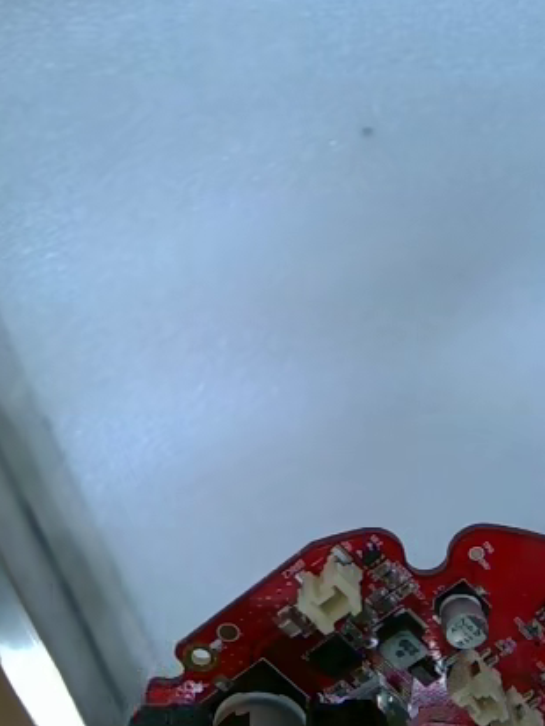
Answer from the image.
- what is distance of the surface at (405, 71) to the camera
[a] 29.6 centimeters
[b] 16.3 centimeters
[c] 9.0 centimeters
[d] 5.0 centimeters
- [b]
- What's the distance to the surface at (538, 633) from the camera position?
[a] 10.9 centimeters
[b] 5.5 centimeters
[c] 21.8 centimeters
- [a]
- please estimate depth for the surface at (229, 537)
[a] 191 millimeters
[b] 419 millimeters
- [a]
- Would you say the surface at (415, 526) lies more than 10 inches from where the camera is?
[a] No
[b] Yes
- [a]
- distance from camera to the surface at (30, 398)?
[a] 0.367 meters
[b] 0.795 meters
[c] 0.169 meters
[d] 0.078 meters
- [c]
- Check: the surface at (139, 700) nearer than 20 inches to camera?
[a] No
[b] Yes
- [b]
